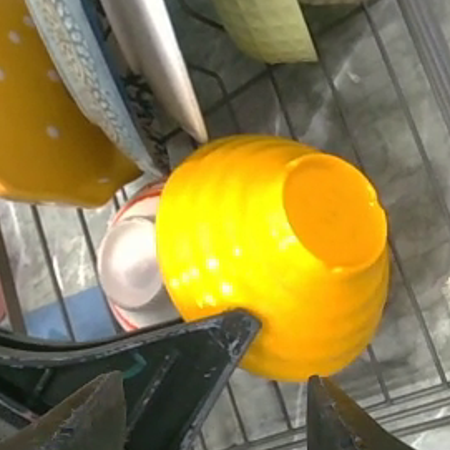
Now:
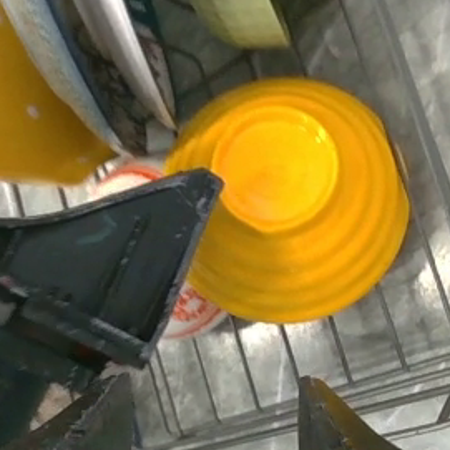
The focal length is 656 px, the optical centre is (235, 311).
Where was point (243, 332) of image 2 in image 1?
hidden
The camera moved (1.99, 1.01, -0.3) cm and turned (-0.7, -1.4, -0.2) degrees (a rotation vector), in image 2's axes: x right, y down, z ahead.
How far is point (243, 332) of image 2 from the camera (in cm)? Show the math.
In image 1: hidden, so can't triangulate
Estimated depth ≈ 40.1 cm
